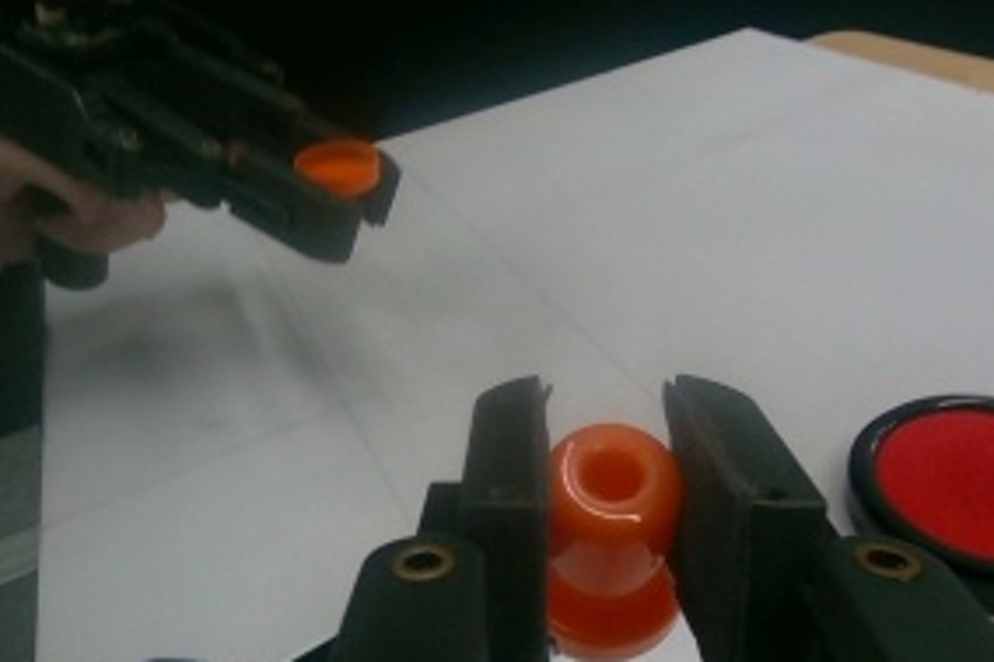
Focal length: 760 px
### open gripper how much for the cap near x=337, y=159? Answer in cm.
~2.6 centimeters

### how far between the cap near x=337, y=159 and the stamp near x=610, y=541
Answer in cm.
~19.9 centimeters

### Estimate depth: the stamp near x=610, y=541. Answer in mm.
~84 millimeters

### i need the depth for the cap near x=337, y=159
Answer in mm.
~245 millimeters

